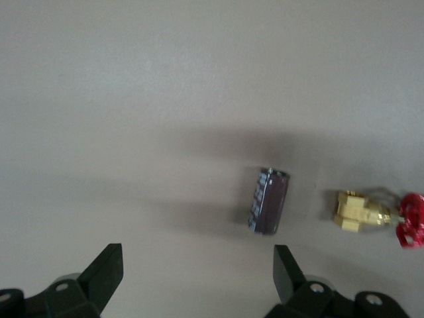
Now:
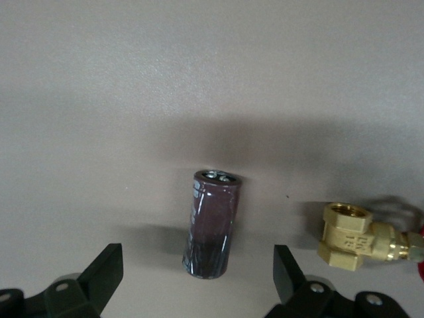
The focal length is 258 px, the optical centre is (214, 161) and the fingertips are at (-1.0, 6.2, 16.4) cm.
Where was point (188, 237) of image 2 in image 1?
[253, 211]
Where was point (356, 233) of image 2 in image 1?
[358, 207]
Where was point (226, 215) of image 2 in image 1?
[281, 196]
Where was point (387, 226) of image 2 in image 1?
[377, 204]
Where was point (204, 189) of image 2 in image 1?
[268, 180]
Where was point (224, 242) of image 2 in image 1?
[278, 213]
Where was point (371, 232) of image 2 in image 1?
[368, 207]
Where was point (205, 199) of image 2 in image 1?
[269, 187]
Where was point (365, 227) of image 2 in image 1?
[364, 204]
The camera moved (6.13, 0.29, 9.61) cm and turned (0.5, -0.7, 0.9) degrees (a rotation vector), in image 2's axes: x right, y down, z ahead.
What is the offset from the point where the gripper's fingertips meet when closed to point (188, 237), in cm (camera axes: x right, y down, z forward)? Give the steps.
Same point in image 1: (253, 211)
Lens distortion: small
With the camera's turn undone = (253, 211) rotated by (-0.5, 0.7, -0.9) degrees = (257, 213)
Shift in x = 257 − 188 = 69 px
Pixels from centre = 257 − 214 = 43 px
Depth = (focal length × move right − pixels from centre × move ahead) / shift = (258 × 6.13 − 43 × 9.61) / 69 = (1581.54 − 413.23) / 69 = 1168.31 / 69 = 16.9 cm
Right of the camera = (x − centre x) × depth / focal length = (188 − 214) × 16.9 / 258 = -1.7 cm
Down from the camera = (y − centre y) × depth / focal length = (237 − 161) × 16.9 / 258 = 5.0 cm
Offset = (right, down, depth) − fingertips = (-1.7, 5.0, 16.9) − (-1.0, 6.2, 16.4) = (-0.7, -1.2, 0.5) cm
Between the fingers? maybe
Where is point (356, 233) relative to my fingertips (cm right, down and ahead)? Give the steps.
Same point in image 1: (358, 207)
Lens distortion: small
With the camera's turn undone = (358, 207) rotated by (-0.5, 0.7, -0.9) degrees = (363, 207)
Shift in y = 207 − 233 = -26 px
Pixels from centre = 207 − 161 = 46 px
Depth = (focal length × move down − pixels from centre × move ahead) / shift = (258 × 0.29 − 46 × 9.61) / (-26) = (74.82 − 442.06) / (-26) = -367.24 / (-26) = 14.1 cm
Right of the camera ≈ 7.9 cm
Down from the camera ≈ 4.0 cm
Offset = (right, down, depth) − fingertips = (7.9, 4.0, 14.1) − (-1.0, 6.2, 16.4) = (8.9, -2.2, -2.3) cm
Between the fingers? no
